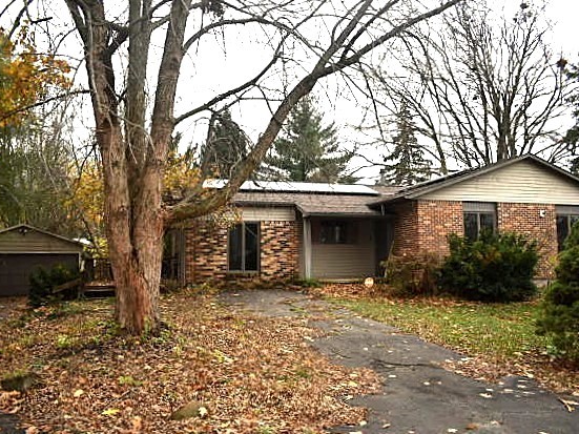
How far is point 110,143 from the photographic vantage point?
7.32m

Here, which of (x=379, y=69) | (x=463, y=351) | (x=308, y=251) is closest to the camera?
(x=379, y=69)

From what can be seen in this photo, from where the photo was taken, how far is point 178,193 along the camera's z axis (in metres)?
16.0

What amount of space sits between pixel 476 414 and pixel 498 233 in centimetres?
1267

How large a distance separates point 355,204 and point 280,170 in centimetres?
1038

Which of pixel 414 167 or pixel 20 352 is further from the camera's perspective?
pixel 414 167

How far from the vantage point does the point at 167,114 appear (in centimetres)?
785

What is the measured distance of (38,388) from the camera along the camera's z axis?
5779mm

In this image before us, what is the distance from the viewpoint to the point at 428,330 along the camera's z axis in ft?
32.0

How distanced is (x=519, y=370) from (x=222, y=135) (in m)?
6.04

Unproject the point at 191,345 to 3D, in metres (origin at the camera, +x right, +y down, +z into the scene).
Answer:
(-1.44, 1.89, 7.31)

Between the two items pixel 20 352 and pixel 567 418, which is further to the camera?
pixel 20 352

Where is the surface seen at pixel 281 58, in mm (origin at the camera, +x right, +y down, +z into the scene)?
(-130, -2450, 7663)

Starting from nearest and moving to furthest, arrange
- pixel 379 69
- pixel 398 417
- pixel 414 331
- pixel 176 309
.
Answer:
pixel 398 417 < pixel 379 69 < pixel 414 331 < pixel 176 309

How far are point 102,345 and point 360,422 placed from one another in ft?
12.9

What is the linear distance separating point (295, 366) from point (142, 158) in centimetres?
391

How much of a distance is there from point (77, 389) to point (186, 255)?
11.1 m

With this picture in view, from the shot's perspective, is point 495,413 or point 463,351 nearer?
point 495,413

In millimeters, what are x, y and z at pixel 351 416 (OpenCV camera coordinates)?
(639, 2060, 5126)

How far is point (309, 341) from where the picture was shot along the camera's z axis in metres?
8.57

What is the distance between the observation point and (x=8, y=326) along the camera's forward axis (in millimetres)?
10471

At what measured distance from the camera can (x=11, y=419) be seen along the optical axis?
16.4 feet

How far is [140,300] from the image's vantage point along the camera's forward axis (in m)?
7.25
